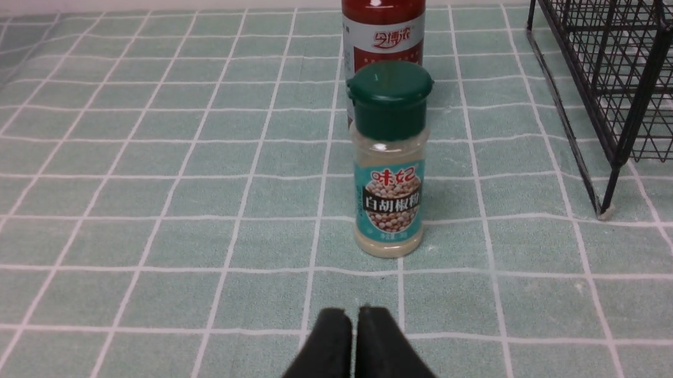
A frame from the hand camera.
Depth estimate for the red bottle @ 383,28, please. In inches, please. 13.2 inches.
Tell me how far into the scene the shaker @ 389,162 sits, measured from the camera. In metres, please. 0.270 metres.
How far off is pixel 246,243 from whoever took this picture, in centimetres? 32.7 centimetres.
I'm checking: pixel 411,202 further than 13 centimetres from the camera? Yes.
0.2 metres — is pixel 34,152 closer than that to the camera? No.
